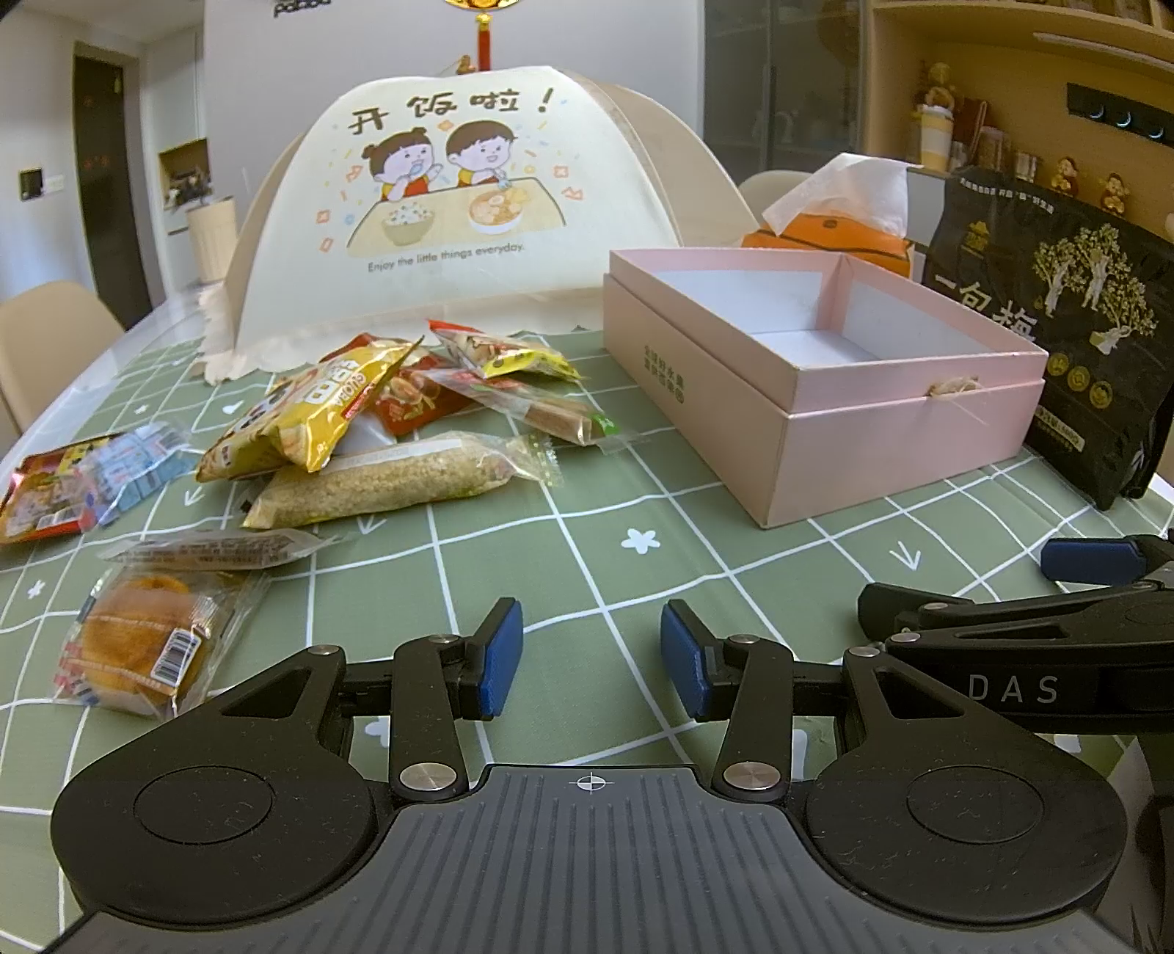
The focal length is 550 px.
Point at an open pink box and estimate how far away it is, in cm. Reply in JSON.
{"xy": [881, 412], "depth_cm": 19.0}
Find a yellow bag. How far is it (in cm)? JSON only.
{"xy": [323, 412], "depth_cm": 18.9}
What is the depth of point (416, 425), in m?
0.264
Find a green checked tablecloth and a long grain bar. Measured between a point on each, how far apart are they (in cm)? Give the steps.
Green checked tablecloth: pixel (514, 558), depth ≈ 19.4 cm
Long grain bar: pixel (389, 485), depth ≈ 20.4 cm
Offset across the image ≈ 5.7 cm
Depth offset = 20.4 - 19.4 = 1.0 cm
Total distance = sqrt(offset across the image^2 + depth offset^2) = sqrt(5.7^2 + 1.0^2) = 5.8 cm
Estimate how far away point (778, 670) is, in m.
0.088
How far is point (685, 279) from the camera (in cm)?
35.0
